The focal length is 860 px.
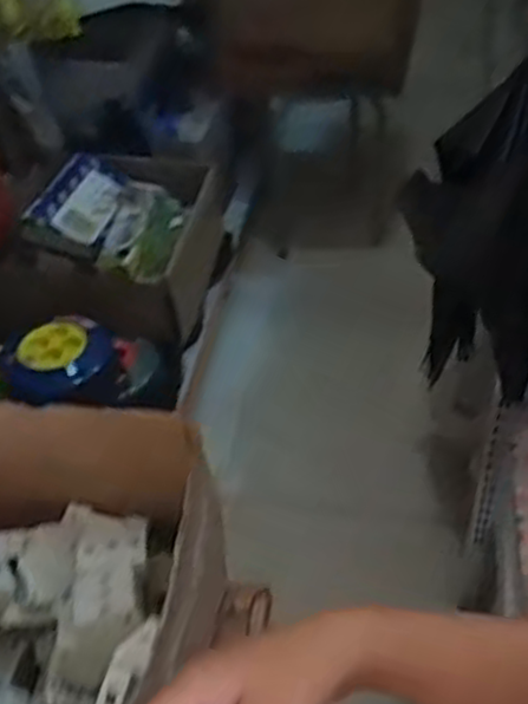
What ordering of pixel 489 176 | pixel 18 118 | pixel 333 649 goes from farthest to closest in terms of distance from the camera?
pixel 18 118, pixel 489 176, pixel 333 649

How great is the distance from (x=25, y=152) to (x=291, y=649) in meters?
1.532

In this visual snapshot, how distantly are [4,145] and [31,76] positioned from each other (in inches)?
8.98

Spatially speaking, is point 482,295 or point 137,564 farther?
point 482,295

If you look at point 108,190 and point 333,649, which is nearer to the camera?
point 333,649

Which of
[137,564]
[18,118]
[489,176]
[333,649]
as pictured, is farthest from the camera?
[18,118]

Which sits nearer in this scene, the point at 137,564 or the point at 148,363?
the point at 137,564

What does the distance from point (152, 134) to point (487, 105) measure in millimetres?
1459

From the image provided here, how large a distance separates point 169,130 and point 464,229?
148.5 cm

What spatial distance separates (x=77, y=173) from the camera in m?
1.854

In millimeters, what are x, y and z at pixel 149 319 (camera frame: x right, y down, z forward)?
(-240, -66, 1827)

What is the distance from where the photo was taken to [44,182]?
180.4cm

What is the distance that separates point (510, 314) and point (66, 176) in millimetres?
1204

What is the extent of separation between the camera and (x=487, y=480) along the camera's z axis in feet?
3.998

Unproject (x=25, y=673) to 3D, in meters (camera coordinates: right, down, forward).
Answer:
(-0.204, 0.276, 0.729)

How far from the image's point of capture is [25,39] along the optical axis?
177.9 cm

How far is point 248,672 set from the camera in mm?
385

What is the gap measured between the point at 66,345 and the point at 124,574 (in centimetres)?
100.3

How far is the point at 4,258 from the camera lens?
69.73 inches

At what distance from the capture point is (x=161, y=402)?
1848 mm

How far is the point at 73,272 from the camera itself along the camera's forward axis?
5.810 ft

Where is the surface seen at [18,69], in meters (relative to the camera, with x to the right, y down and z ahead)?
(-0.489, -0.563, 1.777)

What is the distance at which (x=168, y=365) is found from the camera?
6.051 ft
